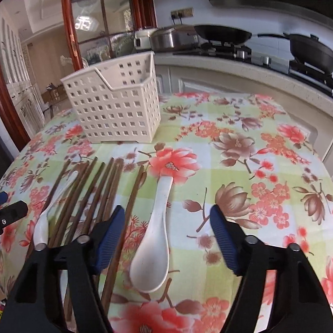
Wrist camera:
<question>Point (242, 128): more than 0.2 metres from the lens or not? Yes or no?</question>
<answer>Yes.</answer>
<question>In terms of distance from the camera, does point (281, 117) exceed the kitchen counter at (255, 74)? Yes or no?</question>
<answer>No.</answer>
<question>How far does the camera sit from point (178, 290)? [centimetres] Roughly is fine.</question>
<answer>Approx. 12 centimetres.</answer>
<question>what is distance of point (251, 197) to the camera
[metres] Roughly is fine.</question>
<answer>Approx. 0.18 metres.</answer>
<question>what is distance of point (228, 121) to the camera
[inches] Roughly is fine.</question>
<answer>Approx. 12 inches.</answer>
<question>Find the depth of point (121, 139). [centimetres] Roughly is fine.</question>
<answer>Approx. 28 centimetres.</answer>
